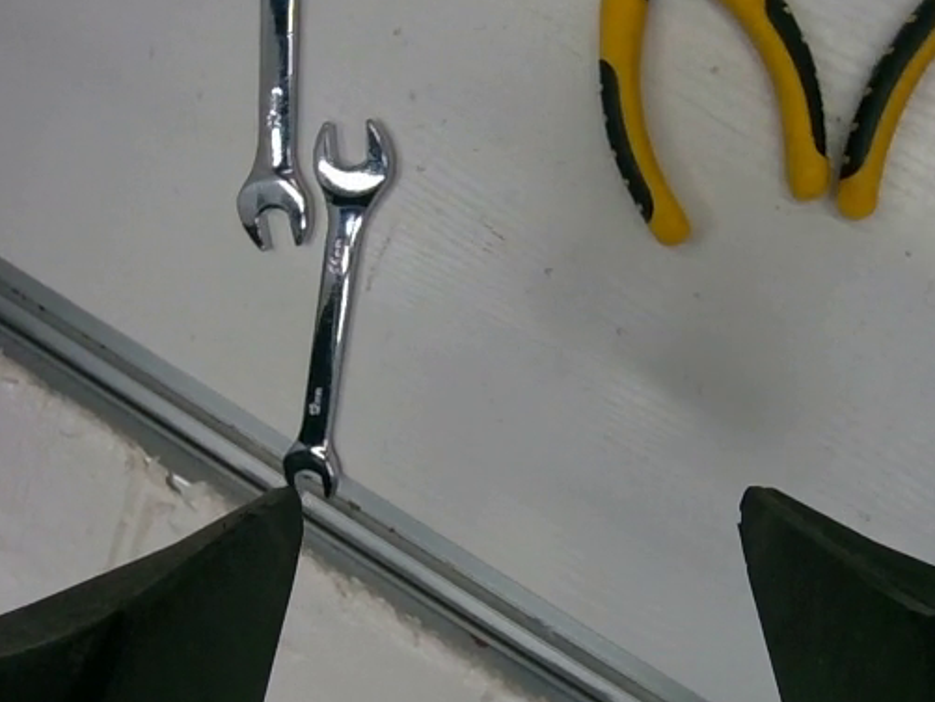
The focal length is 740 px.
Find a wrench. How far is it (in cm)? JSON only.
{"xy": [354, 190], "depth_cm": 25.8}
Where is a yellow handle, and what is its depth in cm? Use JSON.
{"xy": [893, 66], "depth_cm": 19.5}
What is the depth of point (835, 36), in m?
0.209
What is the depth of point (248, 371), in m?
0.293
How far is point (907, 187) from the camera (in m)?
0.215
